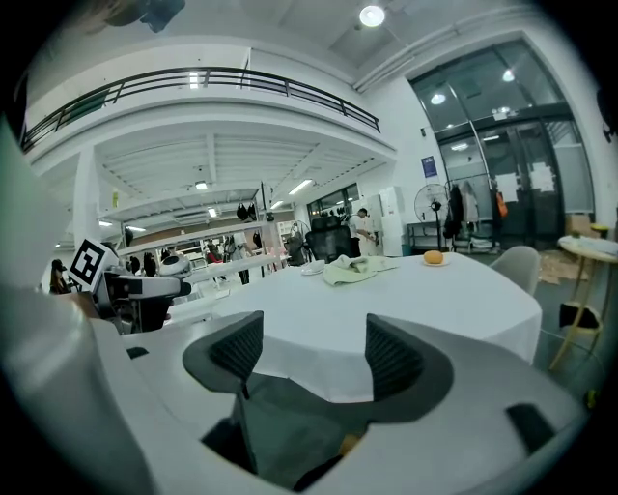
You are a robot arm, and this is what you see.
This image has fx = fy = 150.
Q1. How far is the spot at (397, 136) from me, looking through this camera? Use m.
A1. 2.75

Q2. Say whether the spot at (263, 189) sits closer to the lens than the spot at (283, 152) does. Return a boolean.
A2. true

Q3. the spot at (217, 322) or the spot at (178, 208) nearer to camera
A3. spot at (217, 322)

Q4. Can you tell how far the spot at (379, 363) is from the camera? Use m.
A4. 0.07

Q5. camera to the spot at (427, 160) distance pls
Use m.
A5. 2.38

